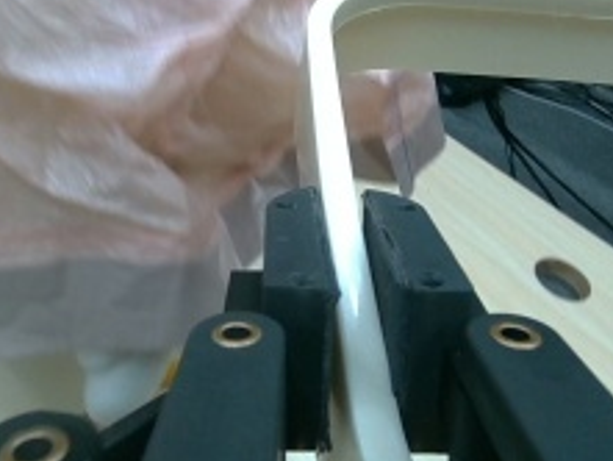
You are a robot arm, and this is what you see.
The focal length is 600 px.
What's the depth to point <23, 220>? It's roughly 146 mm from the lens.
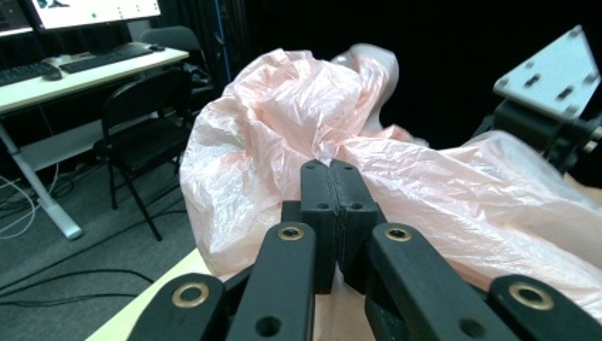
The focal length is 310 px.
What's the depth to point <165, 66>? It's roughly 1617 mm from the lens.
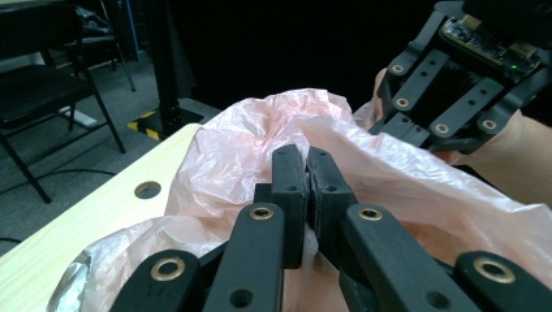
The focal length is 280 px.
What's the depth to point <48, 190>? It's roughly 1315 mm from the lens.
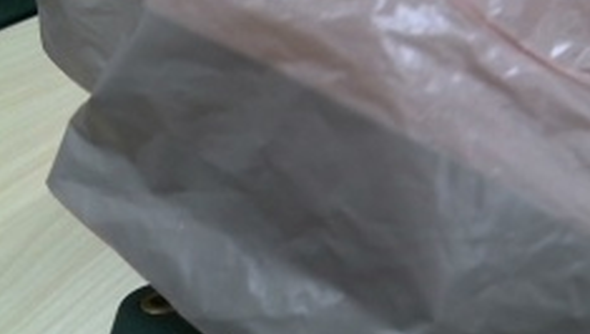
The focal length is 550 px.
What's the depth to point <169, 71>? It's roughly 67 mm from the lens.
